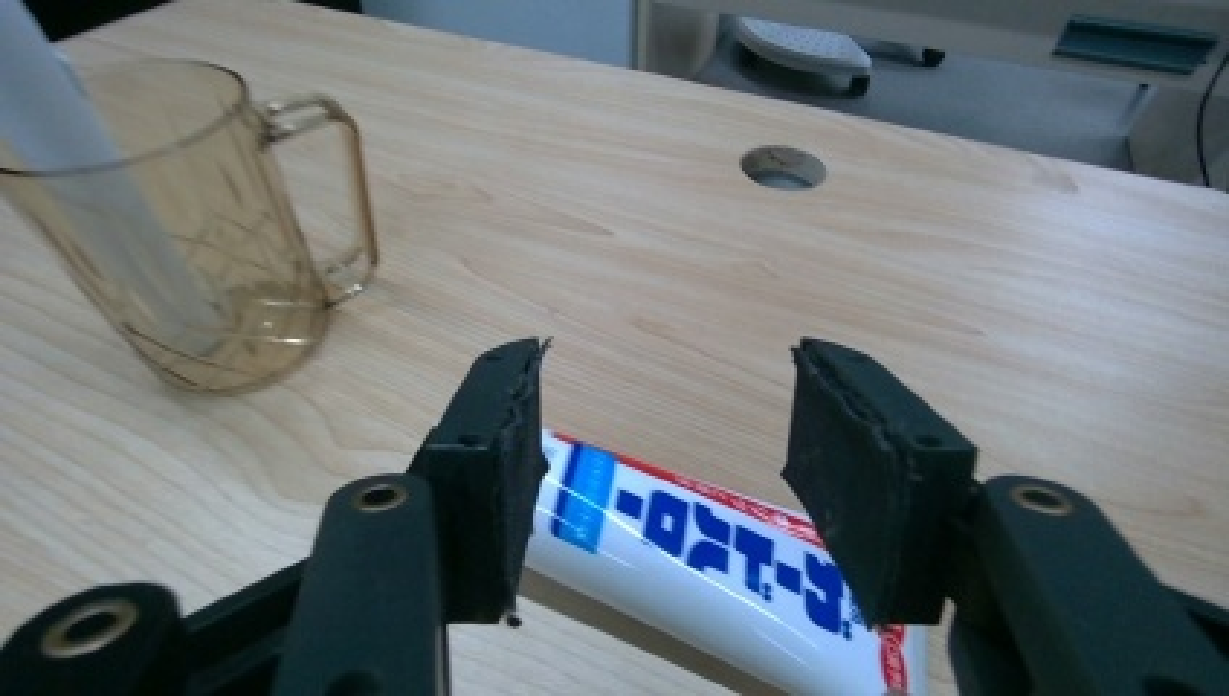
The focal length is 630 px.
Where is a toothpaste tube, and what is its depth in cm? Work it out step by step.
Pixel: (702, 558)
Edges: (693, 646), (762, 502)
Size in pixels = √((762 - 693)² + (646 - 502)²) = 160 px
Actual size ≈ 4.5 cm
Distance from the camera = focal length · actual size / size in pixels = 630 · 4.5 / 160 = 17.7 cm
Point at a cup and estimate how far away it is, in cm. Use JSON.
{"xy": [169, 224], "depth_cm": 19.2}
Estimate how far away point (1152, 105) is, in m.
1.589
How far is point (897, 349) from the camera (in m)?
0.269
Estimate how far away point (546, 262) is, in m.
0.306
